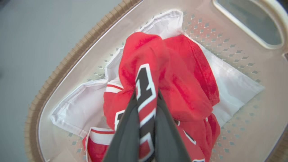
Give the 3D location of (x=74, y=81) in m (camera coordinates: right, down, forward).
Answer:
(-0.089, 0.005, 0.137)

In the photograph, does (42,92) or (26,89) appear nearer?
(42,92)

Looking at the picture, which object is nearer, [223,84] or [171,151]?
[171,151]

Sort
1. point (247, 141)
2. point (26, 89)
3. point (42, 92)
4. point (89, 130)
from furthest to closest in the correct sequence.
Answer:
1. point (26, 89)
2. point (89, 130)
3. point (247, 141)
4. point (42, 92)

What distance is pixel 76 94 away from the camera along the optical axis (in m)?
0.148

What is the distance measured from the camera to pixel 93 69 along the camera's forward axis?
0.493 feet

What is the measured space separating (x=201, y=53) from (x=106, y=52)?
158mm

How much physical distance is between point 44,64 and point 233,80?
416mm

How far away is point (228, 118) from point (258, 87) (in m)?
0.065

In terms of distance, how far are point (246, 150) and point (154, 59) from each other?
16.4cm

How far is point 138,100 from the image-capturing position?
72mm

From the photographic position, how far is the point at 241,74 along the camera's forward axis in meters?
0.172

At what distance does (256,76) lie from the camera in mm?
154

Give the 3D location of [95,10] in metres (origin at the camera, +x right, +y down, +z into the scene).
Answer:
(-0.127, -0.177, 0.282)

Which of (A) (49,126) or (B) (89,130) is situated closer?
(A) (49,126)

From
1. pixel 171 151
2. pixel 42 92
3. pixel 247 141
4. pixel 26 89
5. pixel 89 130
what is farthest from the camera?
pixel 26 89

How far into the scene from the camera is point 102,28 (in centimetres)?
12.1

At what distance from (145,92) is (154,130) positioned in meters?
0.023

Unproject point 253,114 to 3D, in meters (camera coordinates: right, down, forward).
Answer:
(0.154, 0.053, 0.147)

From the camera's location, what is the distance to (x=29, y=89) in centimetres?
26.8

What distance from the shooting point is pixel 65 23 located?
281 millimetres

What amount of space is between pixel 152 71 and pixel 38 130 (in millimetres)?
145

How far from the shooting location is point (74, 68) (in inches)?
4.98
